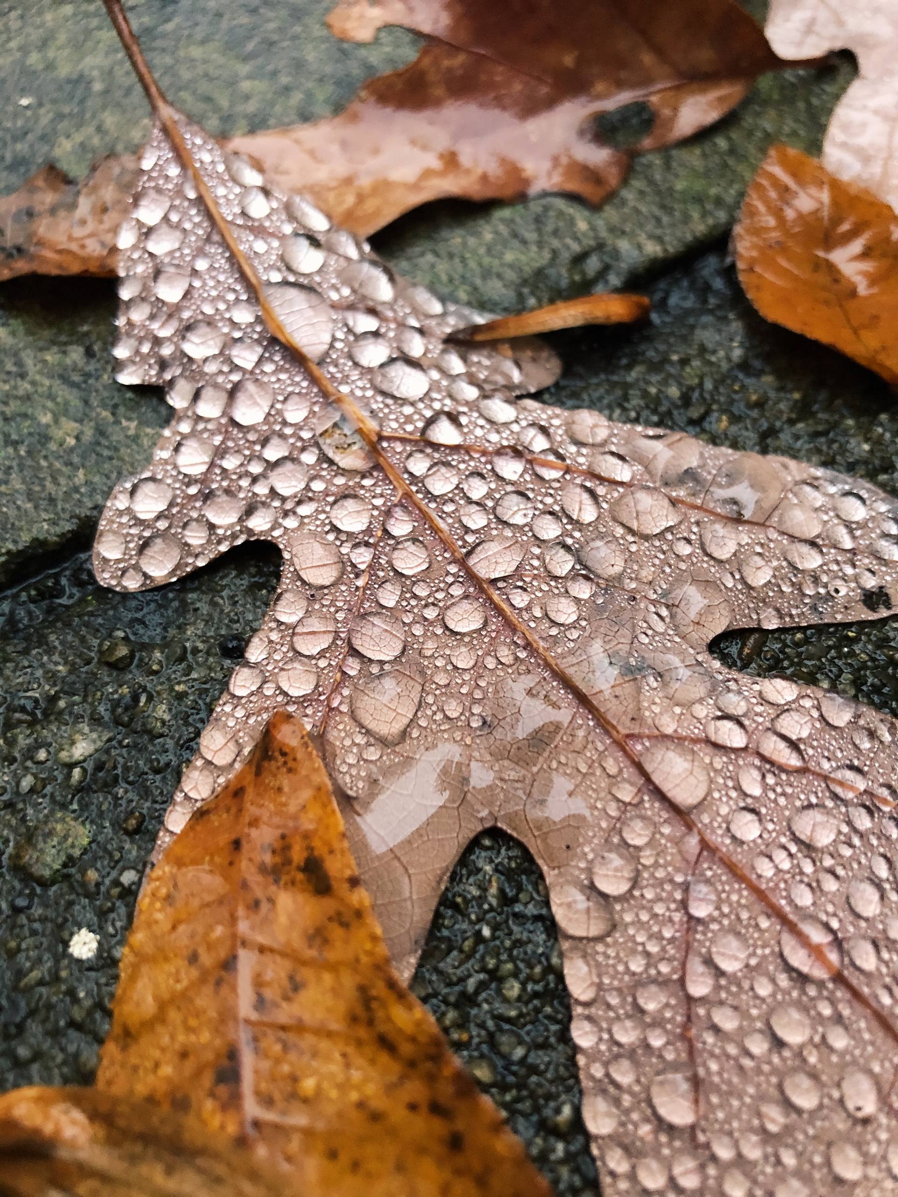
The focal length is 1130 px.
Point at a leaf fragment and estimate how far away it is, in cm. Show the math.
Pixel: (561, 317)
Edge pixels: (450, 339), (649, 303)
Apparent size = √((649 − 450)² + (339 − 303)²) = 202 px
True size ≈ 2.6 cm
Depth = focal length × true size ÷ apparent size = 1130 × 2.6 ÷ 202 = 14.5 cm
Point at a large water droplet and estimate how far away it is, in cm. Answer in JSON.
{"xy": [303, 316], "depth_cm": 13.3}
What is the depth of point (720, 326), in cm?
15.4
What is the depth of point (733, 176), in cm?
16.2
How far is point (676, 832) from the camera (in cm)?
11.1
